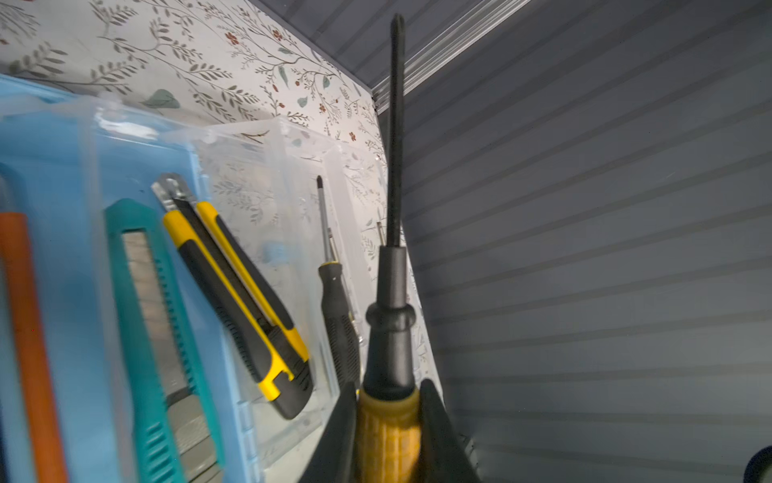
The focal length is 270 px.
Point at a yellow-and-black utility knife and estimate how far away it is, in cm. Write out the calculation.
Location: (242, 297)
Edges: (168, 173), (305, 405)
Size in the image = √((305 − 168)² + (405 − 173)²) = 269 px
True size ≈ 16.3 cm
Depth = focal length × true size ÷ size in the image = 270 × 16.3 ÷ 269 = 16.4 cm
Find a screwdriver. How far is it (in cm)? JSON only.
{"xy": [341, 334], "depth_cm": 17.6}
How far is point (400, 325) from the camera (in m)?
0.08
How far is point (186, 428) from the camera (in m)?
0.13
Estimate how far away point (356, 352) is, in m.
0.18
